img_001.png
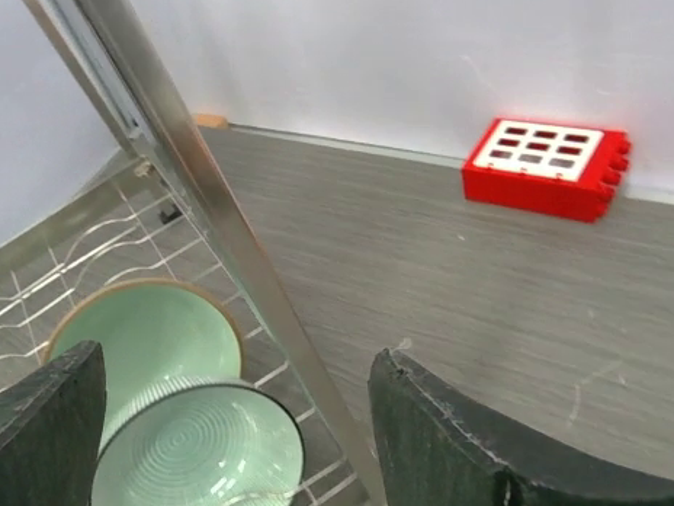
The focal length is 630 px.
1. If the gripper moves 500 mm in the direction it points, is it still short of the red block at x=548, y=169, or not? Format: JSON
{"estimate": false}
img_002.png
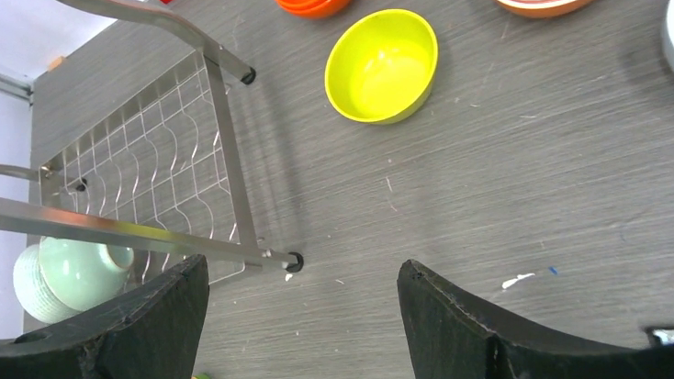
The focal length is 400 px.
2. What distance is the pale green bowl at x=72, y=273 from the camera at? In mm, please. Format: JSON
{"estimate_mm": 455}
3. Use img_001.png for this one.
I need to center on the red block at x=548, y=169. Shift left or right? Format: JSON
{"estimate": "right"}
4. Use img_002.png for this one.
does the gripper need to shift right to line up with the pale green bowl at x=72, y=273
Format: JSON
{"estimate": false}
